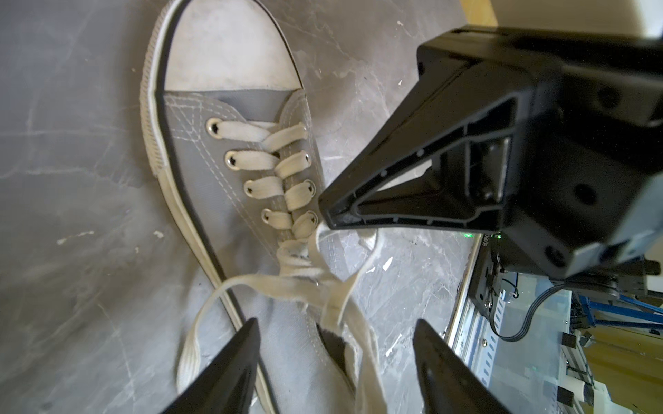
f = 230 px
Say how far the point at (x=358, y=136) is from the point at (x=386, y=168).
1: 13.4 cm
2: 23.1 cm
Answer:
1
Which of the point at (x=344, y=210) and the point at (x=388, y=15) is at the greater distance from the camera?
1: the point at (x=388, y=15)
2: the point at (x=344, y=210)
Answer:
1
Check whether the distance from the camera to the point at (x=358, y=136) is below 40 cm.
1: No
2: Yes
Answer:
2
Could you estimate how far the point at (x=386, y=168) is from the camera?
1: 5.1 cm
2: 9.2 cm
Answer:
2
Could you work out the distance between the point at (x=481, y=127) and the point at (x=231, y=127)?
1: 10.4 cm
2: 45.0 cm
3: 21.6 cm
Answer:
1
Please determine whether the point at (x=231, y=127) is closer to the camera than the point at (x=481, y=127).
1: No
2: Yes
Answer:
1
